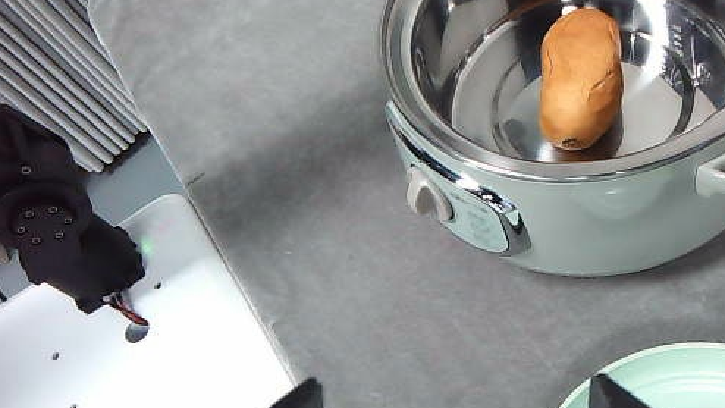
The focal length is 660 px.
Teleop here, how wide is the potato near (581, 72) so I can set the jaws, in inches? Around 1.9 in across.
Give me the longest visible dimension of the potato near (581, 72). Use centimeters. I make the potato near (581, 72) about 8.8 cm.
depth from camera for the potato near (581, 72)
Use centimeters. 39.7 cm or so.
